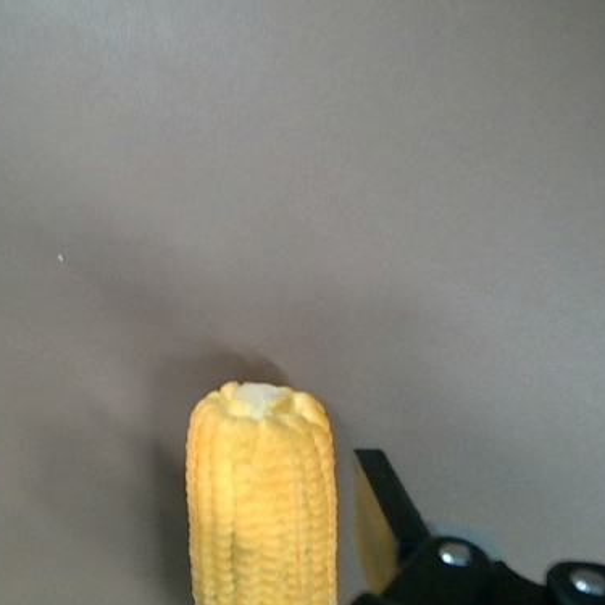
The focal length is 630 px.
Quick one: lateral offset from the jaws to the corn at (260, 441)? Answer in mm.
26 mm right.

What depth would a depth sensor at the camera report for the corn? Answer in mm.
Roughly 203 mm.

